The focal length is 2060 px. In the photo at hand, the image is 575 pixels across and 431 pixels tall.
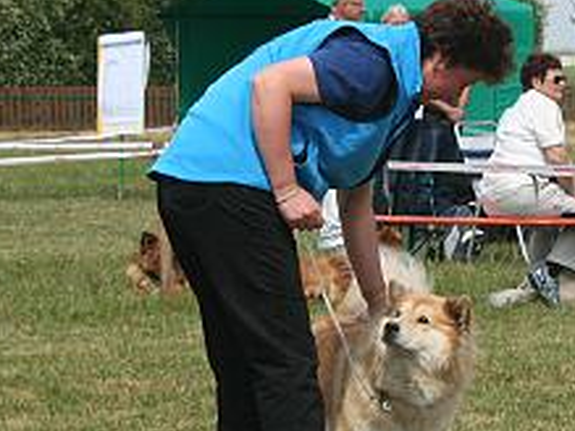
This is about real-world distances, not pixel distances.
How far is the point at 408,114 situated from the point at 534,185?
6.51 meters

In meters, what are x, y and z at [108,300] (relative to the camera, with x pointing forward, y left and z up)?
(11.37, 0.97, -0.46)

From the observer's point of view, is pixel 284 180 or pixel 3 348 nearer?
pixel 284 180

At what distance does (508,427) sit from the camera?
24.0 feet

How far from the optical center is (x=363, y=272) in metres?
5.33

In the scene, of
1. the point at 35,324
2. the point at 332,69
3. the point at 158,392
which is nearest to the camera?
the point at 332,69

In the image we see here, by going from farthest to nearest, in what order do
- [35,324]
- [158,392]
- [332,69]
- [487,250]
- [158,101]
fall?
[158,101], [487,250], [35,324], [158,392], [332,69]

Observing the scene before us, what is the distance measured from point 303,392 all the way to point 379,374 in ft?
1.76

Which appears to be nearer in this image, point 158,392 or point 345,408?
point 345,408

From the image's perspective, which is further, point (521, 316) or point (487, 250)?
point (487, 250)

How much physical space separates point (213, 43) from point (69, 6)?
2664cm

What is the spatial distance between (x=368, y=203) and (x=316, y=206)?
0.40m

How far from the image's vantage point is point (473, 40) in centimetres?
476

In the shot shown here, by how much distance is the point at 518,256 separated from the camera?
44.3ft

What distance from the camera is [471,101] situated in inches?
927

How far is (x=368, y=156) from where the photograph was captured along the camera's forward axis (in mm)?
4863

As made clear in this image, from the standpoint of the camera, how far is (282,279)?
16.0ft

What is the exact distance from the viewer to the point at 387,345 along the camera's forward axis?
5329 mm

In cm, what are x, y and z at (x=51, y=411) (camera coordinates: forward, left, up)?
(779, 87, -72)

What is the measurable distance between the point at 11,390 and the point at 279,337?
12.0 ft

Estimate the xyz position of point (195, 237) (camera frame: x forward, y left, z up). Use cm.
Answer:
(489, 21, -5)

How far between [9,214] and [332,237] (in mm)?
7853

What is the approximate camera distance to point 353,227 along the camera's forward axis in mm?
5183
